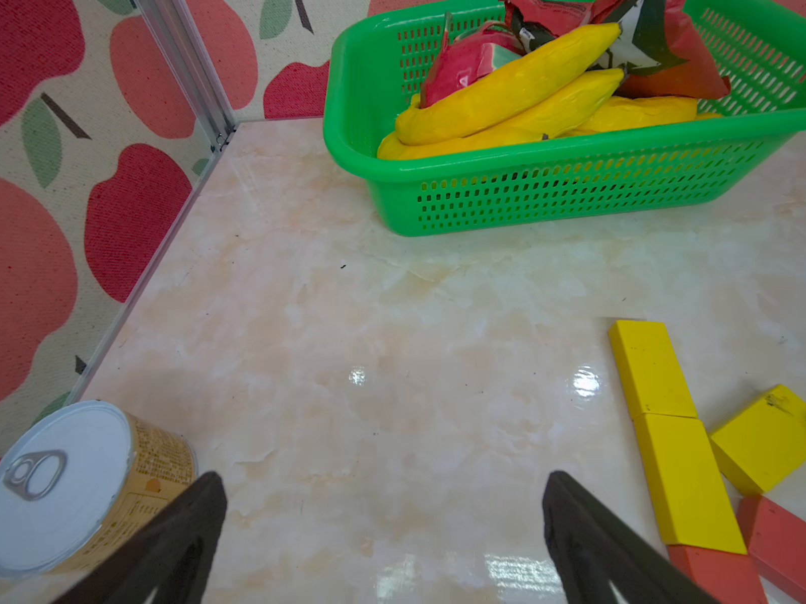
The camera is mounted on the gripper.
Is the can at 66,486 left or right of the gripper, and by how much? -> Left 6.2 in.
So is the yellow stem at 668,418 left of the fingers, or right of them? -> Right.
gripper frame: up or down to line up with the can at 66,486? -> Down.
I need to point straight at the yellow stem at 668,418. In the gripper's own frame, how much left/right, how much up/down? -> Right 6.5 in, down 2.4 in.
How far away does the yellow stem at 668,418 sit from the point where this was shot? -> 7.8 in.
